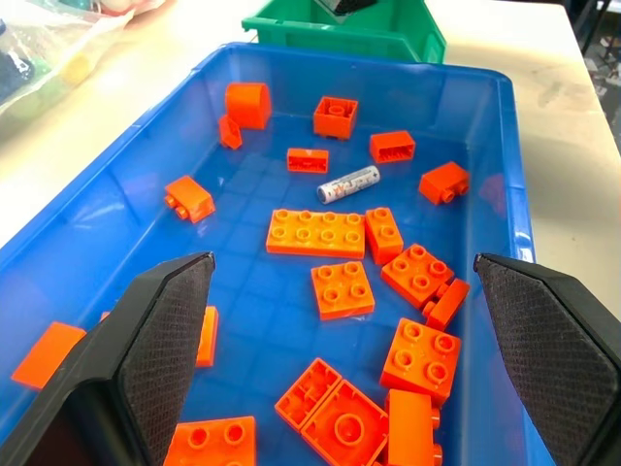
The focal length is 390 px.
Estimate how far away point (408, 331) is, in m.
0.187
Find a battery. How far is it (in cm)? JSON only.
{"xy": [363, 179], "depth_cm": 27.2}
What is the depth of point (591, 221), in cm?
26.5
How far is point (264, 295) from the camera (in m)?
0.222
